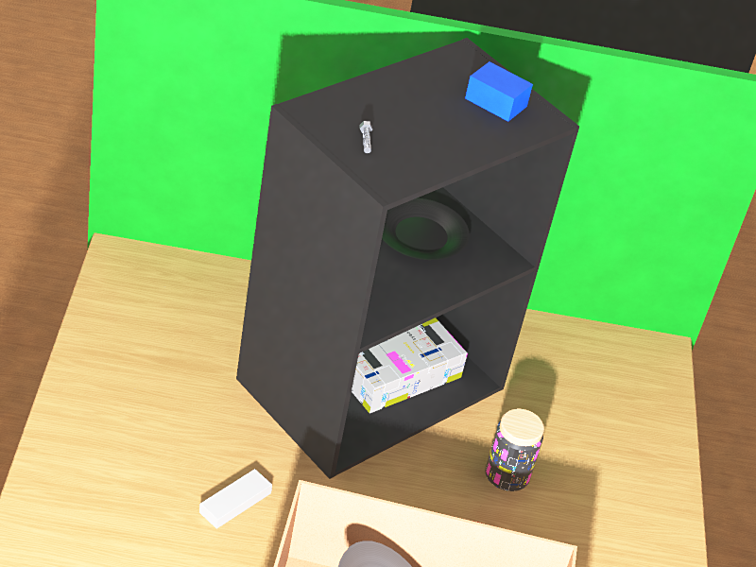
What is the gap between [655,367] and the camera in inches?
110.09

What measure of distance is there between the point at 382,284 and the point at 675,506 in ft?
1.971

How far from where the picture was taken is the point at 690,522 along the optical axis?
2.544 metres

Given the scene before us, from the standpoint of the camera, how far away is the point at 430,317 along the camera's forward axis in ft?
7.851

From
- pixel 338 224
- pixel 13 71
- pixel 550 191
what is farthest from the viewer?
pixel 13 71

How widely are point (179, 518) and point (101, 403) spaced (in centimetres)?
25.8

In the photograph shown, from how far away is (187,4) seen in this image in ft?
8.223

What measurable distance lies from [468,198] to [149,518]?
709 mm

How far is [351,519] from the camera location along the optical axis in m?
2.294

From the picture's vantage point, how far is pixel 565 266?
9.136 feet

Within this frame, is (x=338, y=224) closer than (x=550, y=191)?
Yes

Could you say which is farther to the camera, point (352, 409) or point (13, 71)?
point (13, 71)

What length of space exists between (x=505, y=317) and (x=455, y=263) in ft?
0.570

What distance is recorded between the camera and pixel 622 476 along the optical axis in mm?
2594

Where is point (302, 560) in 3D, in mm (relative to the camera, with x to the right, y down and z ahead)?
(-111, 408, 2371)

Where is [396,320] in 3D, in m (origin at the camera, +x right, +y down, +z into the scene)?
(0.027, 0.055, 2.372)

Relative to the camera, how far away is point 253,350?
2546mm
